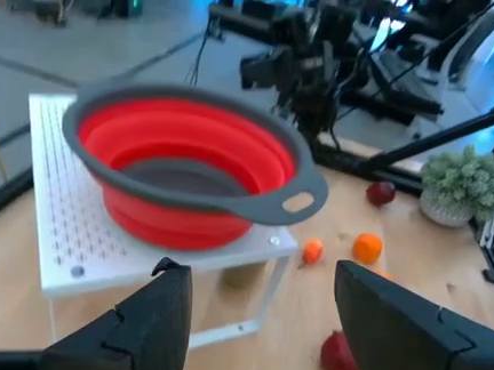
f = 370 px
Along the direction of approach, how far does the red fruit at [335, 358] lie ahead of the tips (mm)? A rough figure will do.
211 millimeters
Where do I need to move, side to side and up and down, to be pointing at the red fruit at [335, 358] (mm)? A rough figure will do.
Right: 101 millimeters and down: 220 millimeters
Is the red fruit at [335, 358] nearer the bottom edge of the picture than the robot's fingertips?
Yes
